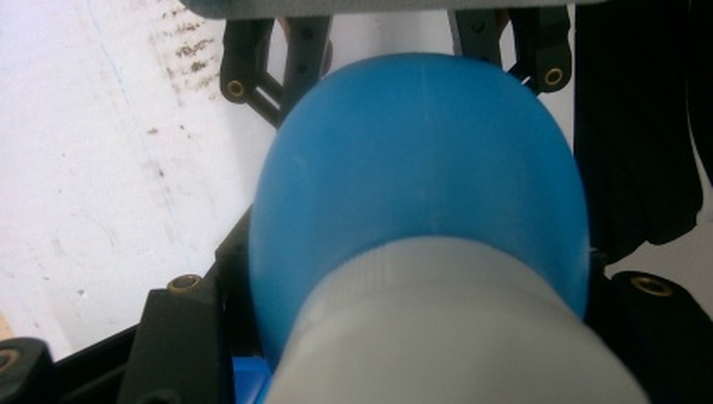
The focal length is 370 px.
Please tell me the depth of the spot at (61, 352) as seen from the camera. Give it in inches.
Depth: 13.9 in.
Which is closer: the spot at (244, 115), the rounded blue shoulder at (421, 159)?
Closer: the rounded blue shoulder at (421, 159)
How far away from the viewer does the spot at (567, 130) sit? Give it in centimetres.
23.9 cm.
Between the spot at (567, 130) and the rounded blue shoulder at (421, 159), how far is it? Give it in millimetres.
Best guess: 205 mm.
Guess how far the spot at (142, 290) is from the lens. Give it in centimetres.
The spot at (142, 290) sits about 31.6 cm away.
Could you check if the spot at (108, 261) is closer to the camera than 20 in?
yes
